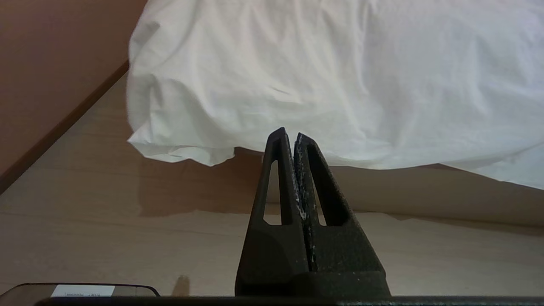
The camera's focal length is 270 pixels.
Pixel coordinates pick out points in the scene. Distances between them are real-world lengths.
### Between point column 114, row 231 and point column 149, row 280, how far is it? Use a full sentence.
The 3D distance between point column 149, row 280 and point column 114, row 231 comes to 20.7 cm.

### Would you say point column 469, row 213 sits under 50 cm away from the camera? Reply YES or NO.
NO

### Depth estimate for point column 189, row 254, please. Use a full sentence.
The z-distance from the camera to point column 189, row 254 is 79.8 cm.

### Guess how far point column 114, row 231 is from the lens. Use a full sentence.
The range from the camera to point column 114, row 231 is 83.9 cm.

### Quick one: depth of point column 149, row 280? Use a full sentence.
Measured from the camera, point column 149, row 280 is 74.8 cm away.

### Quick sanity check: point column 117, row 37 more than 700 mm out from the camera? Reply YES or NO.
YES

